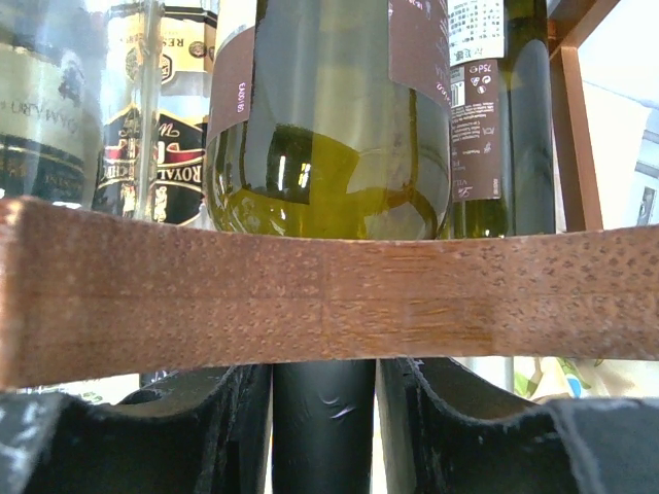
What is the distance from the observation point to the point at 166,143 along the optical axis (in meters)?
0.233

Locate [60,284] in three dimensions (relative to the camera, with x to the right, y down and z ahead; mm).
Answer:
(-24, 3, 41)

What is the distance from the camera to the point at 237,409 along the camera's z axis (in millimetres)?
78

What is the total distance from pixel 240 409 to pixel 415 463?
3.2 cm

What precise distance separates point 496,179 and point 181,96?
6.86 inches

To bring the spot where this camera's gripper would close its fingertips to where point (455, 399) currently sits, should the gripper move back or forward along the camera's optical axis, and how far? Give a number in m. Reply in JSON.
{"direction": "back", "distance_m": 0.078}

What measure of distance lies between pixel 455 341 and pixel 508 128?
219 millimetres

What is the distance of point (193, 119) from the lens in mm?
238

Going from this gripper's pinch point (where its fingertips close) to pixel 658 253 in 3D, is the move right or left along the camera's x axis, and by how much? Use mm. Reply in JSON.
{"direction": "right", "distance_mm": 37}

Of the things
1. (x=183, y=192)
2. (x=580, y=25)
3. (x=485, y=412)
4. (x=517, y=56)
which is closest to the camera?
(x=485, y=412)

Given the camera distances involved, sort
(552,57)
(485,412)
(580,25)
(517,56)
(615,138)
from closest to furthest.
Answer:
1. (485,412)
2. (517,56)
3. (580,25)
4. (552,57)
5. (615,138)

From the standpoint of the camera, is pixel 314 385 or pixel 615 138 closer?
pixel 314 385

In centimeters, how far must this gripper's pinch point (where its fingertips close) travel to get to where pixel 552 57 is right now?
27.0

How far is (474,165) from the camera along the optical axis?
0.238m

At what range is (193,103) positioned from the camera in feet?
0.787

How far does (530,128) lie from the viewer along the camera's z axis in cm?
25.1

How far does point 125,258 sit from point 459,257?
0.039 metres

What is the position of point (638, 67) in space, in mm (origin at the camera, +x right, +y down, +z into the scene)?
(230, -133, 322)

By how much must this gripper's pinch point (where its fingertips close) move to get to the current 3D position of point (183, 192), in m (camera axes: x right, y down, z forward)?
(-0.075, -0.049, 0.082)

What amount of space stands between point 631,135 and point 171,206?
338mm

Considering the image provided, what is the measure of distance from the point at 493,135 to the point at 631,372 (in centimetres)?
15.8

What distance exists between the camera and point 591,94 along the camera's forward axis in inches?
13.24

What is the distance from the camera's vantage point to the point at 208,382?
3.14 inches

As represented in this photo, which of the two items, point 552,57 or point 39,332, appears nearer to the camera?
point 39,332

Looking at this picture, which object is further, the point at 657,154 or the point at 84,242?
the point at 657,154

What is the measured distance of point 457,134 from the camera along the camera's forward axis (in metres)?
0.243

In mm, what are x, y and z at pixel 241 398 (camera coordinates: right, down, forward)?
(-16, 28, 83)
